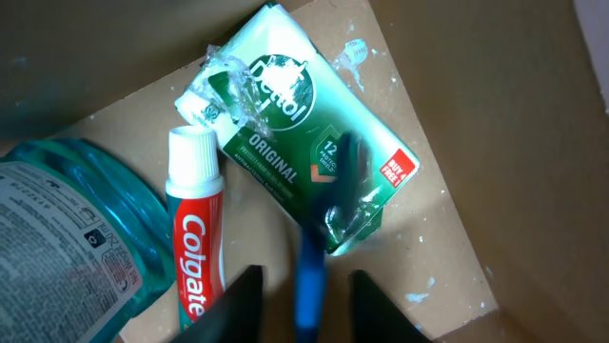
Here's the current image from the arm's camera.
left/right + up/down from the tool axis to the blue mouthwash bottle at (x=57, y=229)
Slide 7.0 centimetres to the left and 1.9 centimetres up.
left/right + up/down from the tool axis to the green Dettol soap pack at (x=276, y=105)
Slide 1.0 centimetres to the left and 4.4 centimetres up.
What's the approach-axis offset to the red Colgate toothpaste tube at (x=195, y=237) from the fingertips?
The red Colgate toothpaste tube at (x=195, y=237) is 2.2 centimetres ahead.
which way to nudge the arm for the red Colgate toothpaste tube at (x=195, y=237), left or right
That's left.
How far is it, along the gripper's heading, from the fingertips to the green Dettol soap pack at (x=276, y=105)?
4.3 centimetres or so.
